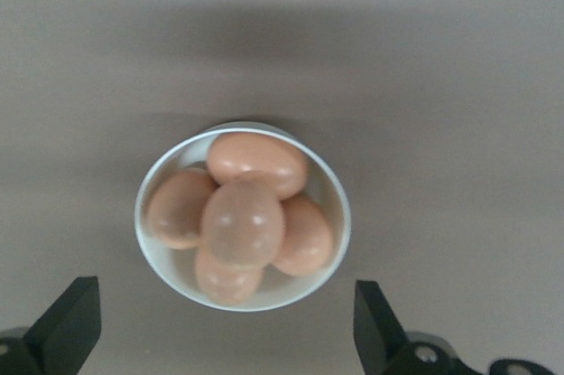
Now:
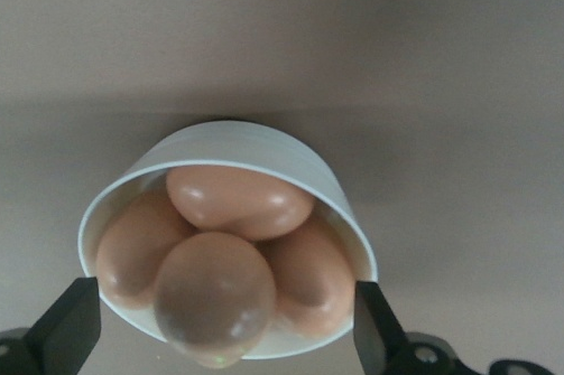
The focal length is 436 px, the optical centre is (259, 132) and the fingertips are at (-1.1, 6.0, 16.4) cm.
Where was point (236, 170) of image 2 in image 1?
[262, 137]
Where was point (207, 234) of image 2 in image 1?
[238, 182]
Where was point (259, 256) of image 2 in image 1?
[274, 201]
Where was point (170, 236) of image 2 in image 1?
[205, 191]
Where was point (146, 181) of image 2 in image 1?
[184, 163]
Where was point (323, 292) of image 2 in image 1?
[312, 240]
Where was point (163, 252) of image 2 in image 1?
[202, 200]
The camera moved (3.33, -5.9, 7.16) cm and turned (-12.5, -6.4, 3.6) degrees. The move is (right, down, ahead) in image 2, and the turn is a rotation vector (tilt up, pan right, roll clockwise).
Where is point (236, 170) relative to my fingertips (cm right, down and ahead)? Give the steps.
In image 1: (262, 137)
Lens distortion: small
Corrected for the turn = (262, 137) rotated by (12.5, 6.4, -3.6) degrees = (309, 38)
Shift in y = 38 - 170 = -132 px
Pixels from centre = 38 - 132 = -94 px
Depth = (focal length * move down - pixels from centre * move ahead) / shift = (436 * (-5.9) - (-94) * 7.16) / (-132) = (-2572.4 - (-673.04)) / (-132) = -1899.36 / (-132) = 14.4 cm
Right of the camera = (x - centre x) * depth / focal length = (236 - 259) * 14.4 / 436 = -0.8 cm
Down from the camera = (y - centre y) * depth / focal length = (170 - 132) * 14.4 / 436 = 1.3 cm
From the fingertips = (right, down, depth) - fingertips = (-0.8, 1.3, 14.4) - (-1.1, 6.0, 16.4) = (0.3, -4.7, -2.0) cm
If I closed now, would that point be between the fingertips? no
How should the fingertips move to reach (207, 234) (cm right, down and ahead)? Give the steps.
In image 1: (238, 182)
Lens distortion: small
Corrected for the turn = (238, 182) rotated by (12.5, 6.4, -3.6) degrees = (287, 86)
Shift in y = 86 - 234 = -148 px
Pixels from centre = 86 - 132 = -46 px
Depth = (focal length * move down - pixels from centre * move ahead) / shift = (436 * (-5.9) - (-46) * 7.16) / (-148) = (-2572.4 - (-329.36)) / (-148) = -2243.04 / (-148) = 15.2 cm
Right of the camera = (x - centre x) * depth / focal length = (207 - 259) * 15.2 / 436 = -1.8 cm
Down from the camera = (y - centre y) * depth / focal length = (234 - 132) * 15.2 / 436 = 3.6 cm
From the fingertips = (right, down, depth) - fingertips = (-1.8, 3.6, 15.2) - (-1.1, 6.0, 16.4) = (-0.7, -2.4, -1.2) cm
If I closed now, would that point be between the fingertips? no
